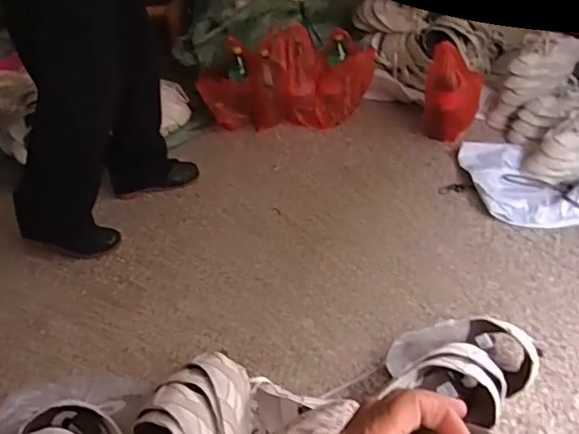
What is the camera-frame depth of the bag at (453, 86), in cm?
153.8
